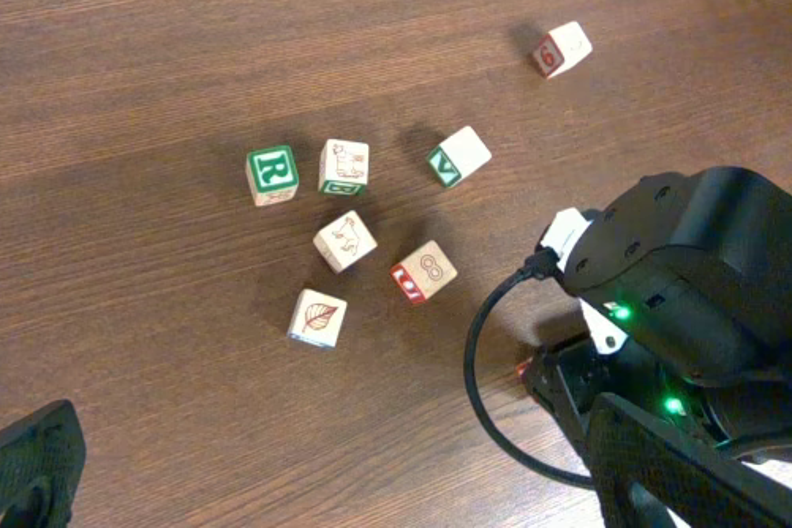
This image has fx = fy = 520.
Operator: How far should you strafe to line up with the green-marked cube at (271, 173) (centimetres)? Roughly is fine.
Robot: left 5 cm
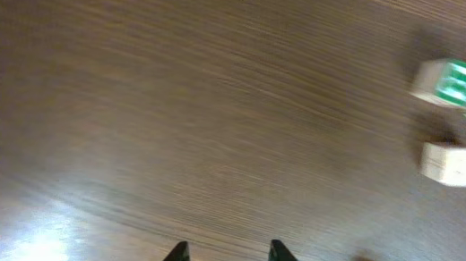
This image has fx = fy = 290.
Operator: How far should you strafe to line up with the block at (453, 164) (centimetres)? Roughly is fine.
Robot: right 18 cm
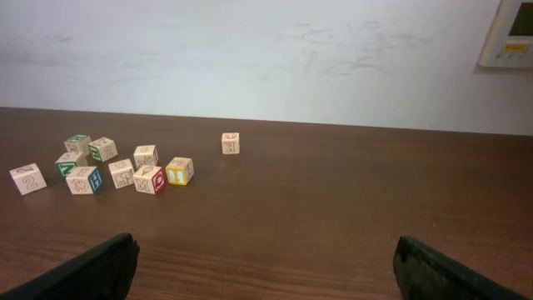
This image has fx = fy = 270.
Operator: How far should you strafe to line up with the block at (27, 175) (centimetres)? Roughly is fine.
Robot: left 34 cm
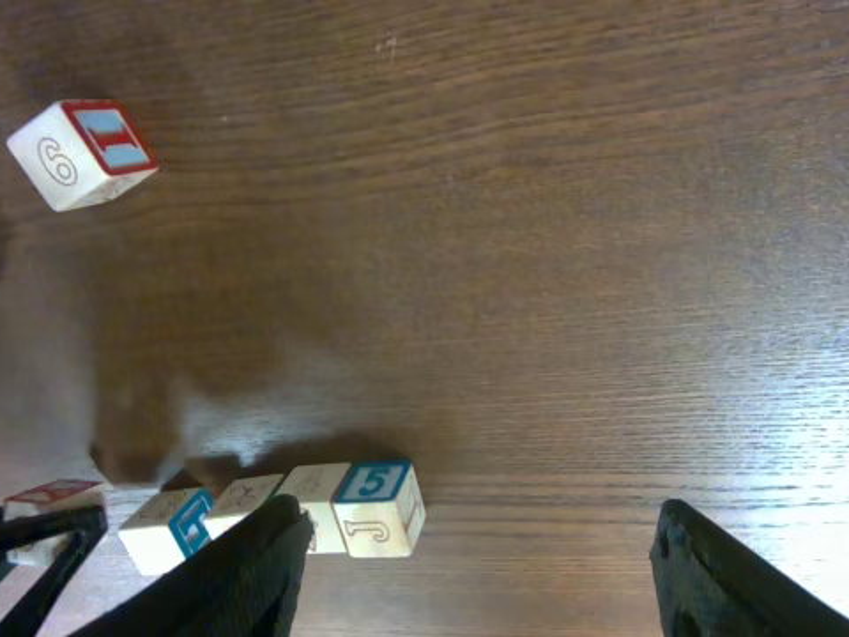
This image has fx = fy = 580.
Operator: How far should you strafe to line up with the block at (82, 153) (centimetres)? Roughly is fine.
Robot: left 14 cm
